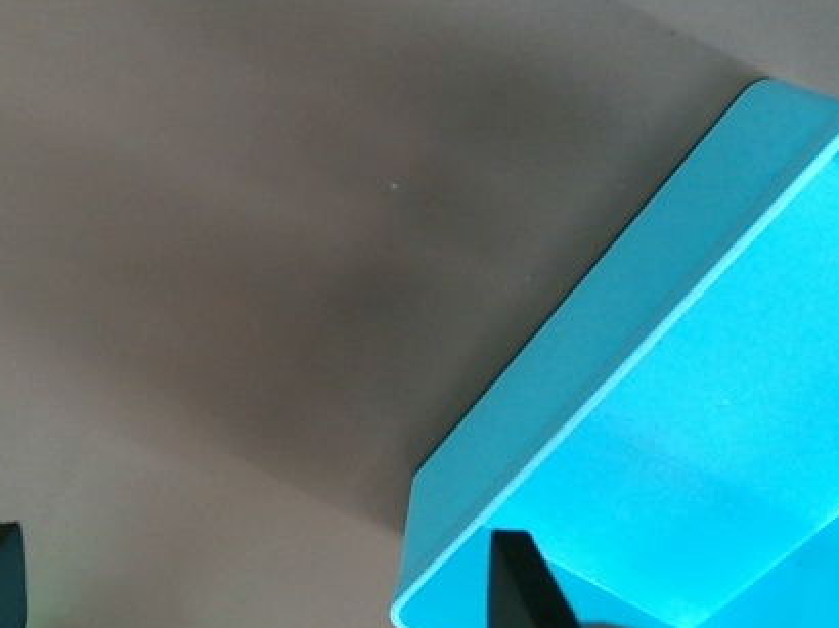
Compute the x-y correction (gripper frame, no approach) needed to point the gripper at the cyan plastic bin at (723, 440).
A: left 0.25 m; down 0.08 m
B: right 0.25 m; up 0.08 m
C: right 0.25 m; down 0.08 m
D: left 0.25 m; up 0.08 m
C
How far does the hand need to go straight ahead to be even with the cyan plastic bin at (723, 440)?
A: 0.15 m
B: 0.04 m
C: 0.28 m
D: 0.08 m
C
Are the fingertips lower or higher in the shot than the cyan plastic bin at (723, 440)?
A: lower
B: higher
A
